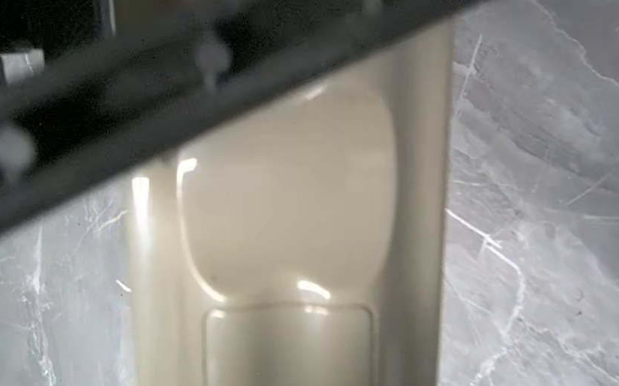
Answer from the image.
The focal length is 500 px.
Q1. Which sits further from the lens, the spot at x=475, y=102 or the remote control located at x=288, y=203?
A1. spot at x=475, y=102

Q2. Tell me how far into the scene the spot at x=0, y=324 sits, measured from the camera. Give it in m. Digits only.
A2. 0.354

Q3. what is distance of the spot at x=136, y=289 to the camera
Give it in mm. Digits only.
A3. 75

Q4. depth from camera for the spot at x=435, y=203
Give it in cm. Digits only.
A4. 7.4

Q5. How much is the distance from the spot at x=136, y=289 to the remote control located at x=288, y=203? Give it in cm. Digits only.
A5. 2.7

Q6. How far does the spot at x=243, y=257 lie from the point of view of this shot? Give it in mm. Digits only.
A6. 69

